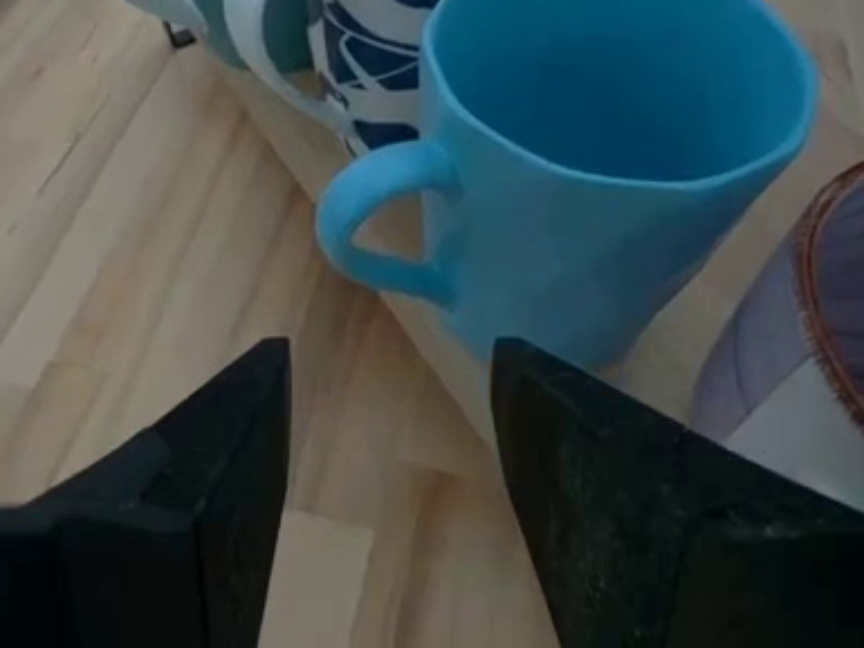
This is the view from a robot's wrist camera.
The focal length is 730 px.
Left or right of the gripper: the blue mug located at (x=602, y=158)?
Hmm, right.

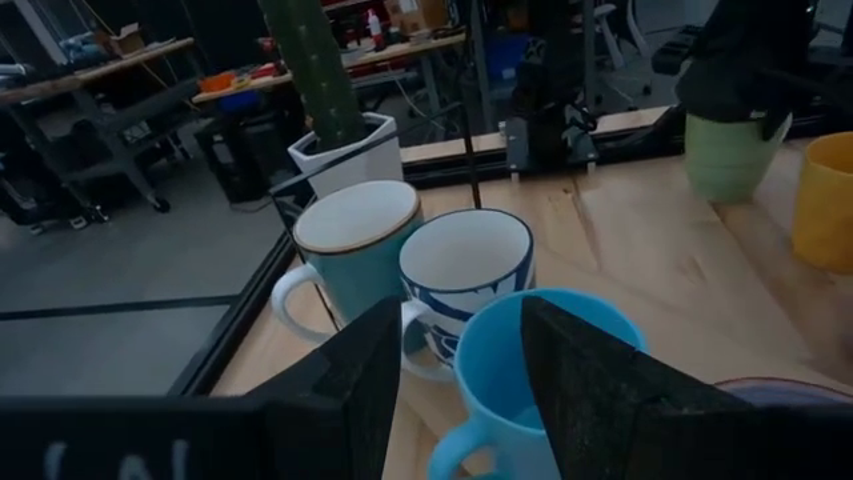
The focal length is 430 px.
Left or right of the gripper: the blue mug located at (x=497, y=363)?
Hmm, right.

